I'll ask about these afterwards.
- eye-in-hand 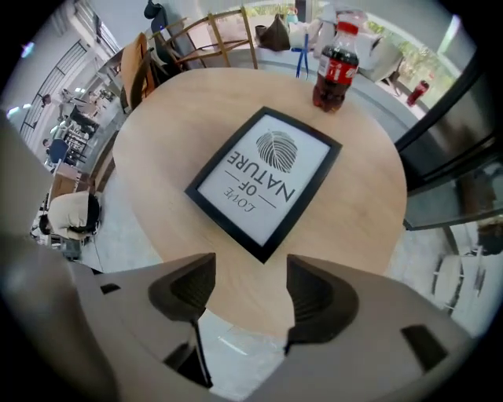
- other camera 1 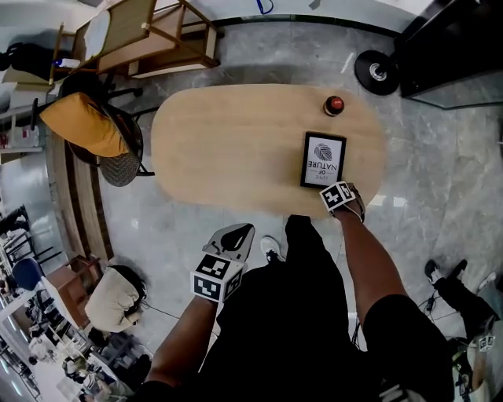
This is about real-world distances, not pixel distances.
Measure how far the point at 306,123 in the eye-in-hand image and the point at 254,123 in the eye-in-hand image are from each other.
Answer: 0.093 meters.
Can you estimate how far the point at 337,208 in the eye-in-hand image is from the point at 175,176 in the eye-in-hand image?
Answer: 0.270 meters.
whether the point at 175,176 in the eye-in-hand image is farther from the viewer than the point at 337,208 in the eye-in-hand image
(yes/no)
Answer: Yes.
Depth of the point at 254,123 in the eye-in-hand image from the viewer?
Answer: 0.187 meters.
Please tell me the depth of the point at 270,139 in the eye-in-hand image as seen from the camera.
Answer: 0.177 meters.
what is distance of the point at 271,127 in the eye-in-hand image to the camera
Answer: 0.182 meters.
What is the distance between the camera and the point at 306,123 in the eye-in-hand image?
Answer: 0.181 meters.
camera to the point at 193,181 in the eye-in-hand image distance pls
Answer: 0.179 meters.
